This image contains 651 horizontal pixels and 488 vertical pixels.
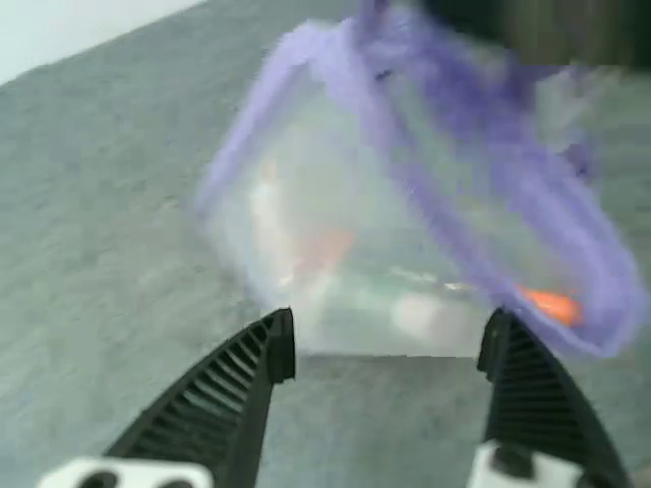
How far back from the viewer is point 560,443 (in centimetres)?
7.8

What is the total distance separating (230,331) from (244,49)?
0.199 m

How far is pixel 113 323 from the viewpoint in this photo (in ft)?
0.951

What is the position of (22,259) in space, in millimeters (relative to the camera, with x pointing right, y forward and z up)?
(-189, 297, -14)

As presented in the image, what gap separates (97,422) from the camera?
275mm

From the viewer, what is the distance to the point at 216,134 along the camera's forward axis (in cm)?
31.7

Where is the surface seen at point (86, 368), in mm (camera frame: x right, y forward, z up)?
(-141, 283, -79)

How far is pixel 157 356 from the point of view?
0.286m

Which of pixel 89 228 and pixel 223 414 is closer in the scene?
pixel 223 414

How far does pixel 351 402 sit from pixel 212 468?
0.218 metres

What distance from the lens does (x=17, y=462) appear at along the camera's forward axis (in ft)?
0.886

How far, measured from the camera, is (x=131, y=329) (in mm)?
290

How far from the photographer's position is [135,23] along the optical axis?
336 millimetres

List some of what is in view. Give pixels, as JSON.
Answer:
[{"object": "pouch", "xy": [407, 225]}]

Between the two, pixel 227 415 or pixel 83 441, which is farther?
pixel 83 441

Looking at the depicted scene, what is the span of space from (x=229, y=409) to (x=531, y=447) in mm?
55

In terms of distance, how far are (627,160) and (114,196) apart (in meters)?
0.348
